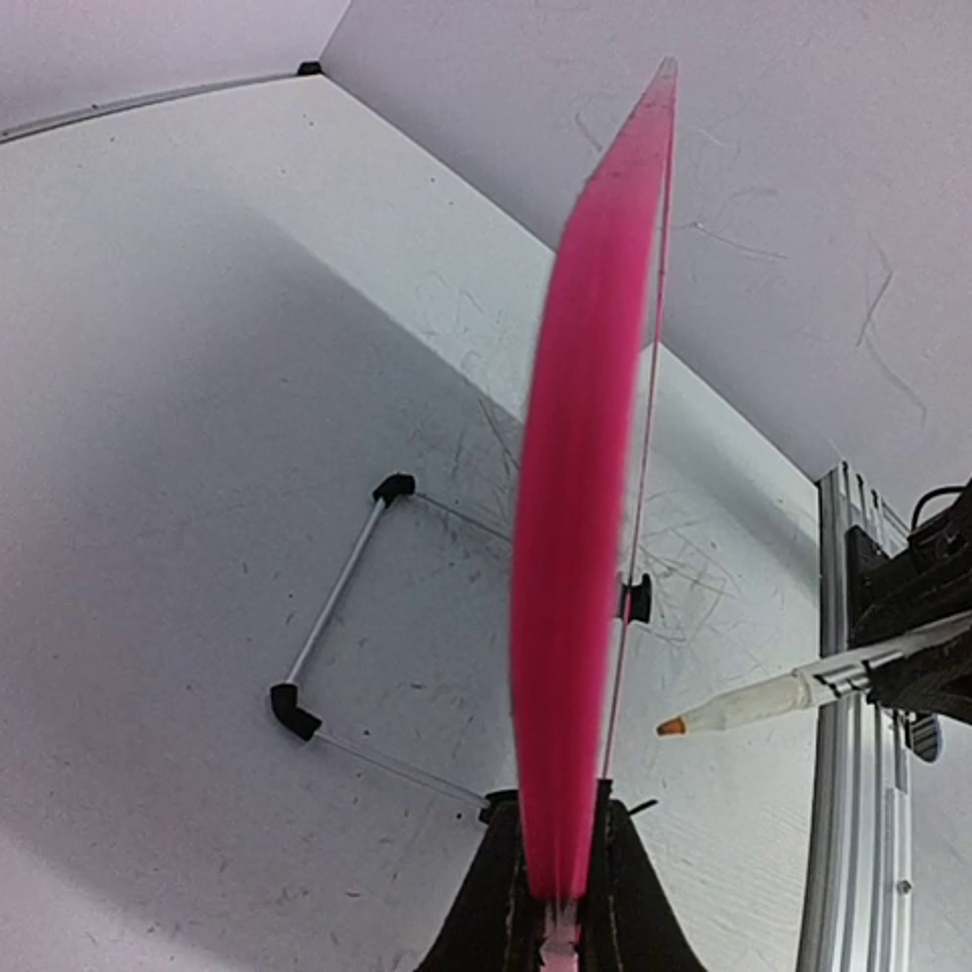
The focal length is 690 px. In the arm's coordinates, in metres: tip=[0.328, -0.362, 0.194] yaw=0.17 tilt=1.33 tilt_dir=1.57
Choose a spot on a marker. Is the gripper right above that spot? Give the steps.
Marker: at (746, 707)
Going straight down, the gripper lands at: (275, 929)
Gap right in the image ≈ 0.048 m
Gap up in the image ≈ 0.034 m
Image right, in the arm's axes = (cos(yaw), sin(yaw)) = (cos(0.17), sin(0.17)) = (0.986, 0.169)
Image up, in the arm's axes = (-sin(yaw), cos(yaw)) = (-0.169, 0.986)
Move = gap right × image right + gap up × image up = 0.048 × (0.986, 0.169) + 0.034 × (-0.169, 0.986) = (0.042, 0.042) m
Goal = tip + move = (0.328, -0.362) + (0.042, 0.042) = (0.370, -0.320) m
Length of the move = √(0.042² + 0.042²) = 0.059 m
Lined up (within 0.02 m)? 0.059 ≥ 0.02, so no
